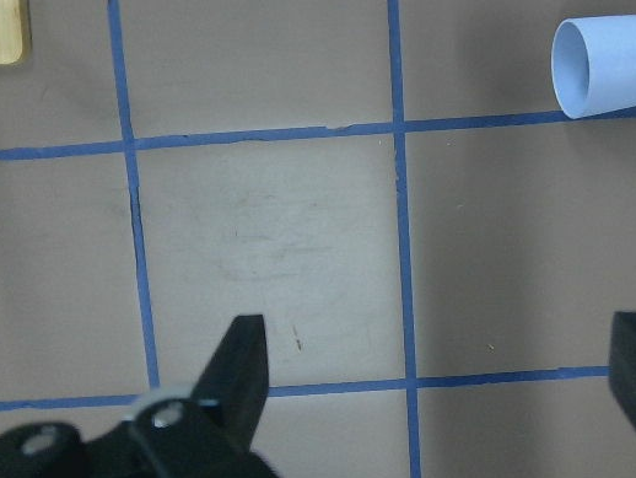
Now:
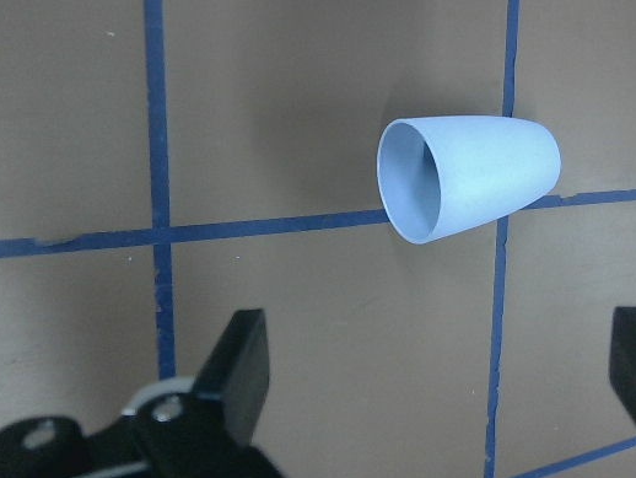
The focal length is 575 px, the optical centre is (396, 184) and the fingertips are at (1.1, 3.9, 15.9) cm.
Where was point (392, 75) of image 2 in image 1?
out of view
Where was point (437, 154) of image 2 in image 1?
[590, 43]
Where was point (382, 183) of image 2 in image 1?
[555, 79]
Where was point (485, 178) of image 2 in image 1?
out of view
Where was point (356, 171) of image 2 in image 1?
[538, 74]
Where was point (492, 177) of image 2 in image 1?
out of view
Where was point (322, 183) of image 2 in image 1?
[511, 86]
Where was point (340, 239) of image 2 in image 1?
[528, 133]
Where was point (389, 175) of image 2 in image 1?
[561, 72]
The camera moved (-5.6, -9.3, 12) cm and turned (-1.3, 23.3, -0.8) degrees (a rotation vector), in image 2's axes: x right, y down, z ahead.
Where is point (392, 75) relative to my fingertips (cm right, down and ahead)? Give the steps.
In image 1: out of view, so can't triangulate
Depth by eye ≈ 38.5 cm
Right of the camera = (x - centre x) × depth / focal length = (392 - 396) × 38.5 / 575 = -0.3 cm
Down from the camera = (y - centre y) × depth / focal length = (75 - 184) × 38.5 / 575 = -7.3 cm
From the fingertips = (right, down, depth) - fingertips = (-0.3, -7.3, 38.5) - (1.1, 3.9, 15.9) = (-1.4, -11.2, 22.6) cm
Between the fingers? no
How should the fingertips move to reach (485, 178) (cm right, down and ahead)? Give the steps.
In image 1: out of view, so can't triangulate
Depth by eye ≈ 34.0 cm
Right of the camera = (x - centre x) × depth / focal length = (485 - 396) × 34.0 / 575 = 5.3 cm
Down from the camera = (y - centre y) × depth / focal length = (178 - 184) × 34.0 / 575 = -0.4 cm
From the fingertips = (right, down, depth) - fingertips = (5.3, -0.4, 34.0) - (1.1, 3.9, 15.9) = (4.2, -4.3, 18.1) cm
Between the fingers? no
